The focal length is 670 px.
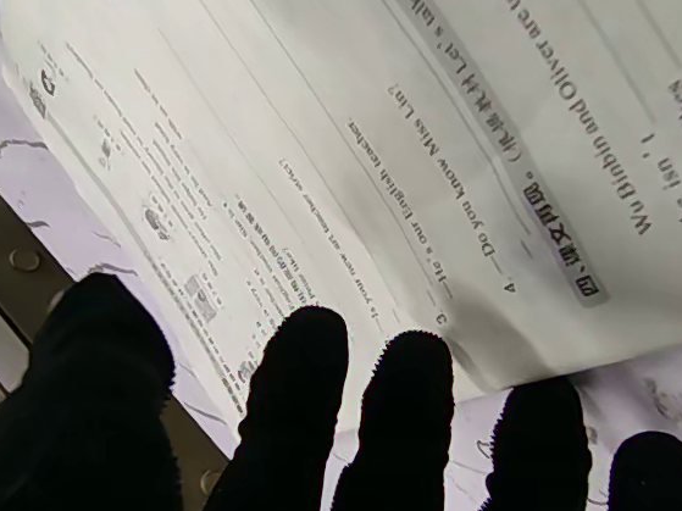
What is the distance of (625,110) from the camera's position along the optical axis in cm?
11.2

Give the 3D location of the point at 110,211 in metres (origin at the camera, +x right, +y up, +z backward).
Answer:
(-0.105, 0.019, -0.309)

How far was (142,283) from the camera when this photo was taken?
0.328 m

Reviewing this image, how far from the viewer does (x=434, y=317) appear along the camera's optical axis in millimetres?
174

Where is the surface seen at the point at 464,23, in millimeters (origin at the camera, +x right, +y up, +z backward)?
(23, 43, -127)

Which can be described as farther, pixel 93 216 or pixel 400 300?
pixel 93 216

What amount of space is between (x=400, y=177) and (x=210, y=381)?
20.0 centimetres

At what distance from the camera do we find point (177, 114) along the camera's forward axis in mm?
221

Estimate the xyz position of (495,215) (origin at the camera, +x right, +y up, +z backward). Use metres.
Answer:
(0.033, 0.008, -0.143)

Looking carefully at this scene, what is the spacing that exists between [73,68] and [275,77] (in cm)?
12.3

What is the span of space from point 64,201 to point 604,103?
0.302 meters

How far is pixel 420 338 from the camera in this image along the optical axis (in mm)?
141

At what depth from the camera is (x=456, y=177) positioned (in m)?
0.146

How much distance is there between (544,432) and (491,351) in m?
0.036

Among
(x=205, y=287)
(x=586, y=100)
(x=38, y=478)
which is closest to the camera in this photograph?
(x=38, y=478)

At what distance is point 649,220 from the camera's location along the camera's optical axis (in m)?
0.117

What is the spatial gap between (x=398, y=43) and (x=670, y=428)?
0.098 m

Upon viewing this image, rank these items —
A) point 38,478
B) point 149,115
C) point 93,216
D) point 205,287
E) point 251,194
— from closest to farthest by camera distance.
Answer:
point 38,478 → point 251,194 → point 149,115 → point 205,287 → point 93,216

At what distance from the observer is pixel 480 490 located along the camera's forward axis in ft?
0.654

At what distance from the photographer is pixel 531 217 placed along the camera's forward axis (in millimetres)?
136

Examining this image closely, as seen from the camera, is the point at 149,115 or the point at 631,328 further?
the point at 149,115

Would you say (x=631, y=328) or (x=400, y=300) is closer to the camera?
(x=631, y=328)

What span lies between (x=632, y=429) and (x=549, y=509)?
0.039 m
